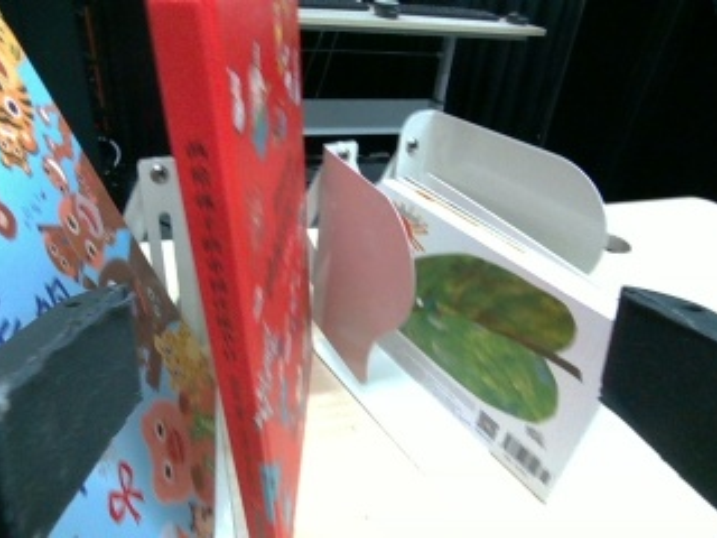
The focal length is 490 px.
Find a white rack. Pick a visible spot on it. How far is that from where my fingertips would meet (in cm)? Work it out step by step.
Where the fingertips would meet: pixel (371, 297), depth ≈ 11.2 cm
White rack: pixel (511, 178), depth ≈ 26.9 cm
Forward = object depth − fingertip depth = 26.9 − 11.2 = 15.7 cm
Right of the fingertips ≈ 9.3 cm
Down from the fingertips ≈ -5.7 cm
Distance = √(forward² + right² + down²) = √(15.7² + 9.3² + (-5.7)²) = 19.1 cm
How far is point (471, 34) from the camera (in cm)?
164.2
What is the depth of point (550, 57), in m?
2.53
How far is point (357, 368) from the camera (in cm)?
32.3
